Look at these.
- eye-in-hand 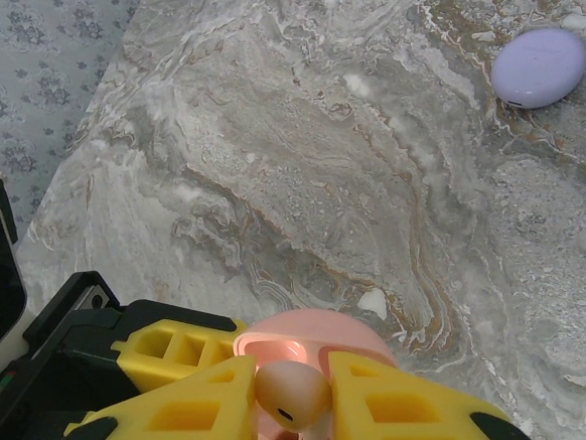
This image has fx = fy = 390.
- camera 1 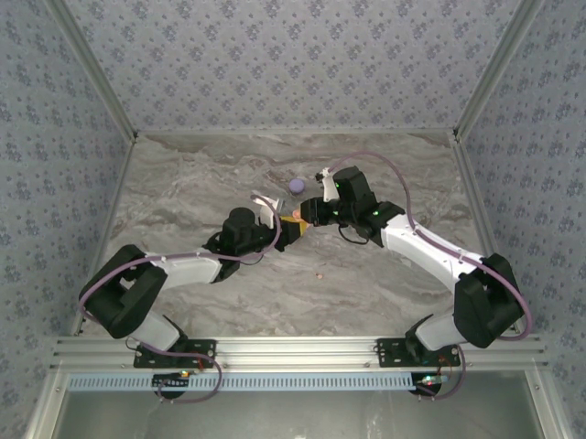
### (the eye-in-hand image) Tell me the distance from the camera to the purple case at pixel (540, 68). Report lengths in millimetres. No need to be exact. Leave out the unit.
235

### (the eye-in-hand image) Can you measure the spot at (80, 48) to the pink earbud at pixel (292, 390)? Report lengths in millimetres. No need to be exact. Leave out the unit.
686

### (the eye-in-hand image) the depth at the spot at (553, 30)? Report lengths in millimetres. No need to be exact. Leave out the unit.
239

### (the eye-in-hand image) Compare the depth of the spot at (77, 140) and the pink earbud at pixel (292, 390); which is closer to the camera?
pink earbud at pixel (292, 390)

